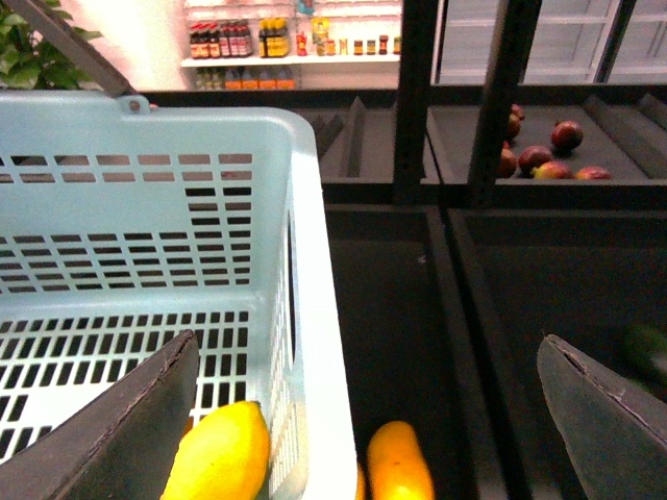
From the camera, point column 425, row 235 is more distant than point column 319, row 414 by 60.0 cm.
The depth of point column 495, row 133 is 69.5 cm.
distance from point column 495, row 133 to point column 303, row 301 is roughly 62.4 cm
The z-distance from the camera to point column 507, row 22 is 58.5 cm.
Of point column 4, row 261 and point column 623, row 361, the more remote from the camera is point column 623, row 361.
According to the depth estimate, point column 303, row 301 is 18.8 cm from the camera.
